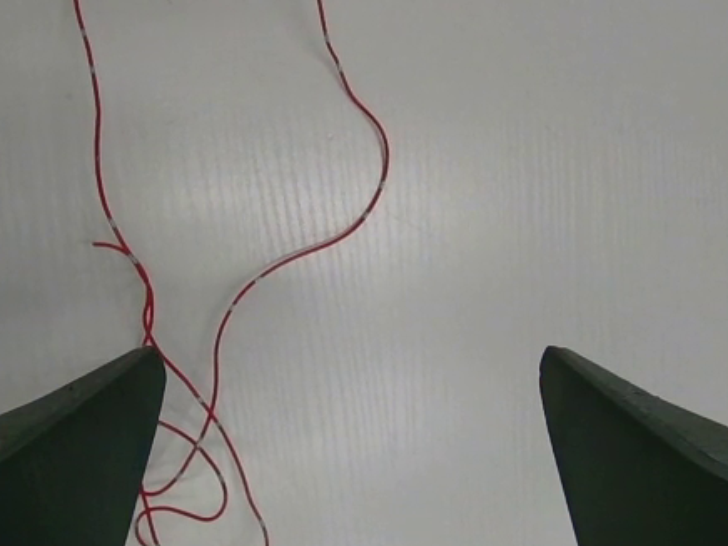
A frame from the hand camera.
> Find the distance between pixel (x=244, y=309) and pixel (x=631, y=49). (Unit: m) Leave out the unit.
0.212
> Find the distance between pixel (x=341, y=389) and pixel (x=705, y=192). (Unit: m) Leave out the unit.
0.207
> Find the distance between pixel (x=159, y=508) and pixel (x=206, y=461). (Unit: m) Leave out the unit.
0.024
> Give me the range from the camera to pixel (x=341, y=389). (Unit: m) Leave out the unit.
0.271
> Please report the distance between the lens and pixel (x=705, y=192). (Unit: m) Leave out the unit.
0.326
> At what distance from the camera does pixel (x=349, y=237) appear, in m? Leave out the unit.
0.266
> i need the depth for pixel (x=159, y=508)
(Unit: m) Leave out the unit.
0.247
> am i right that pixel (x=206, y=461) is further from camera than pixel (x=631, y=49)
No.
